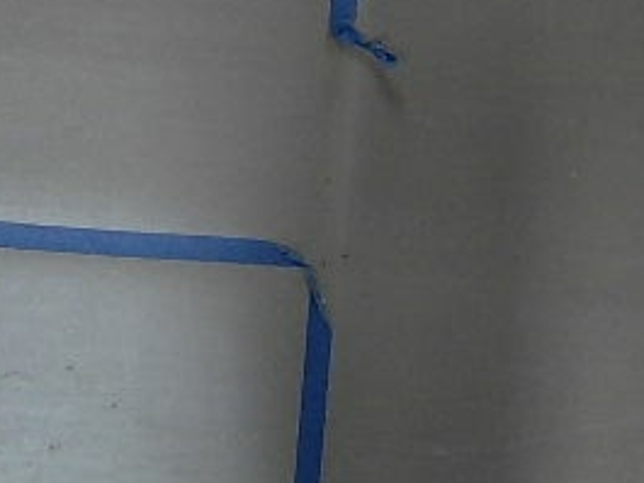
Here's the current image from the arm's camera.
Input: How far does the camera sit from the spot at 526,32?
Output: approx. 430 millimeters
Input: Work out how far the spot at 594,129 is from the camera's viewpoint.
Output: approx. 437 millimeters
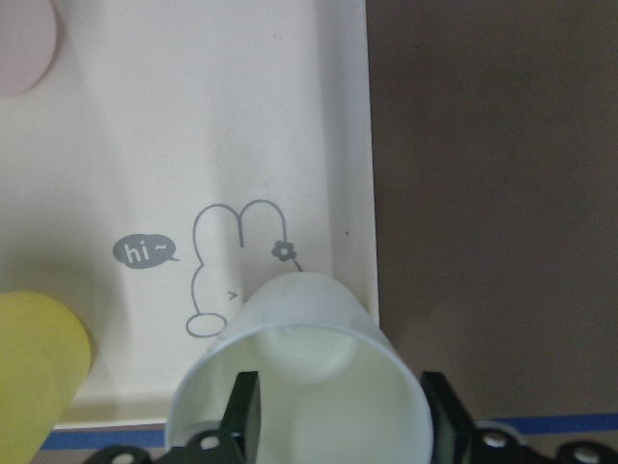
Input: How far does the camera sit from the cream bear tray near 194,127?
Output: approx. 196 millimeters
Input: Work out how far the white cup near 300,388 is from the camera's viewpoint.
Output: approx. 195 millimeters
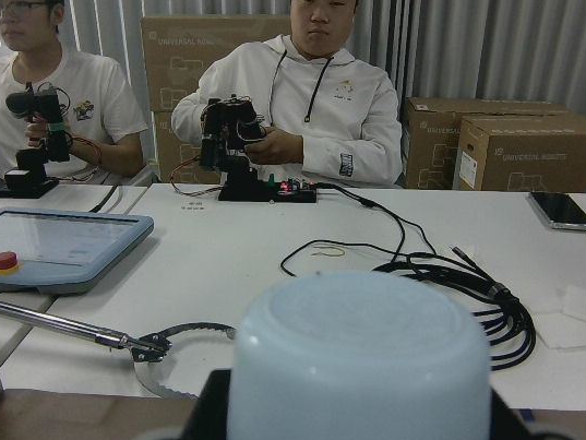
Input: How far does the camera sit from the cup near 357,372?
Output: approx. 97 millimeters
Input: Work out how far the spot at 148,57 is from the camera's viewpoint.
Output: approx. 2643 millimeters
